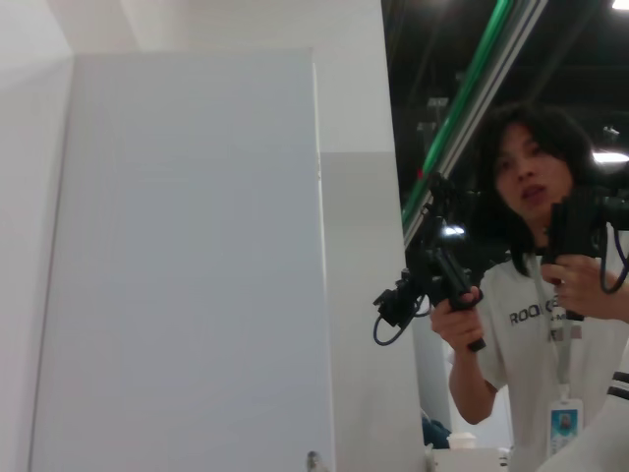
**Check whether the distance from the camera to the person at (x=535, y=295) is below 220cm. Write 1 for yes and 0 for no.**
1

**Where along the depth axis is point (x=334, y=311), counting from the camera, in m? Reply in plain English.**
Relative to the camera, point (x=334, y=311) sits at a depth of 1.865m.

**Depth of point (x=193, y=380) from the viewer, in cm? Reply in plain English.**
Point (x=193, y=380) has a depth from the camera of 76.6cm.

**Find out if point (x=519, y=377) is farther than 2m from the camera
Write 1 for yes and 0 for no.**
0

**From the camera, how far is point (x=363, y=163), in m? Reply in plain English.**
The camera is separated from point (x=363, y=163) by 2.025m.

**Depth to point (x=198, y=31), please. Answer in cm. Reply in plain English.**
The z-distance from the camera to point (x=198, y=31) is 220.2cm.

